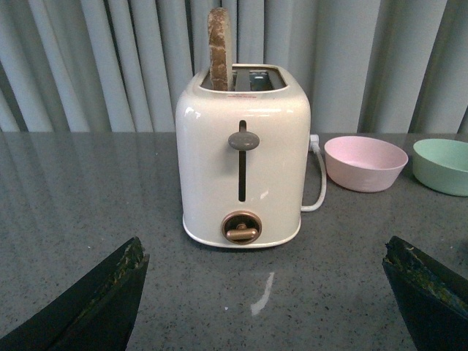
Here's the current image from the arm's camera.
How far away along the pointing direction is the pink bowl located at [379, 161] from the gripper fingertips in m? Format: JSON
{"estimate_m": 0.343}
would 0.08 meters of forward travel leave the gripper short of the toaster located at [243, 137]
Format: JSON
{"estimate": true}
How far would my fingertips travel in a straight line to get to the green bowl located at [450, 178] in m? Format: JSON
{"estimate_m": 0.411}
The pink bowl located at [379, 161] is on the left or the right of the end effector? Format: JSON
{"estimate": "right"}
